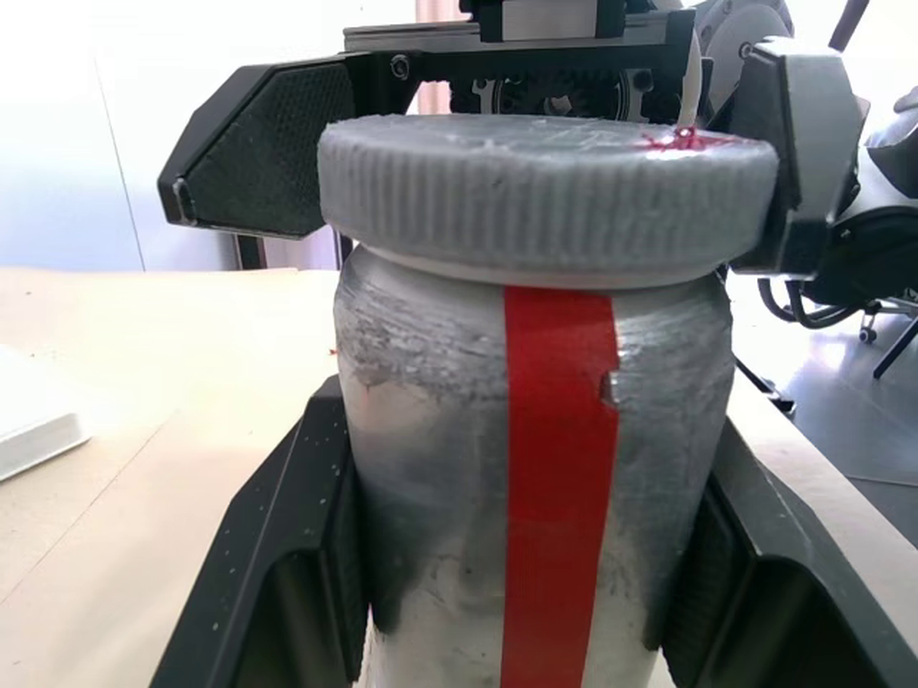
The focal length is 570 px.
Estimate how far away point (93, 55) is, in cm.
83.9
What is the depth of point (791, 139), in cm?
6.5
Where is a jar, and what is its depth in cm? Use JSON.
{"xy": [538, 472], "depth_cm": 5.6}
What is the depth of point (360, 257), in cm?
6.2
